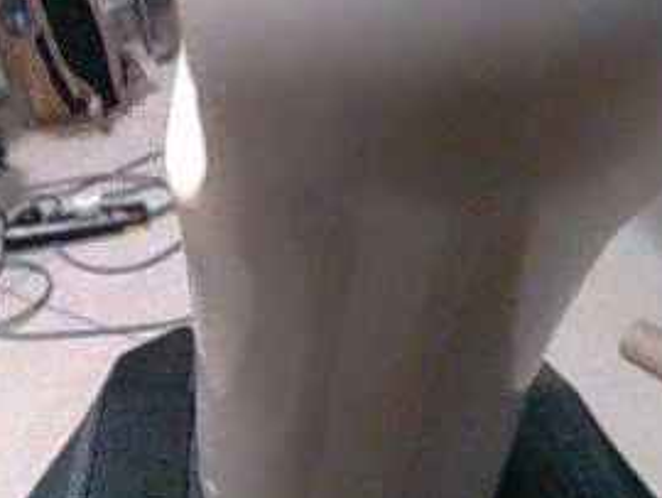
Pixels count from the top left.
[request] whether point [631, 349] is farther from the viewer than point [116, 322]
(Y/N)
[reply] N.
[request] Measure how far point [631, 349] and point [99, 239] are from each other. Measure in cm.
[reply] About 76.8 cm.
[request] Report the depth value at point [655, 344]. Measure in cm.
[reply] About 109.3 cm.
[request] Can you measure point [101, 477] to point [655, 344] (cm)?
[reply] About 109.0 cm.
